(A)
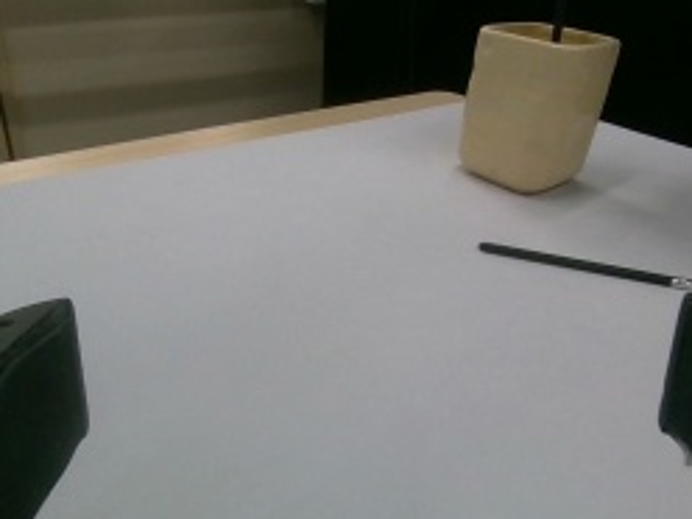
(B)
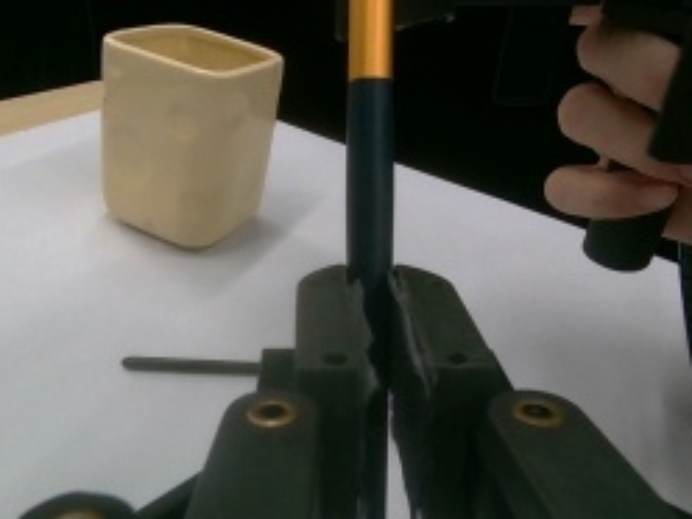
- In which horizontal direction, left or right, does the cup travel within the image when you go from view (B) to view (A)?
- right
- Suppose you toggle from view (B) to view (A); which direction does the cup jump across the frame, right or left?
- right
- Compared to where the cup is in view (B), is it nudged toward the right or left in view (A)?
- right
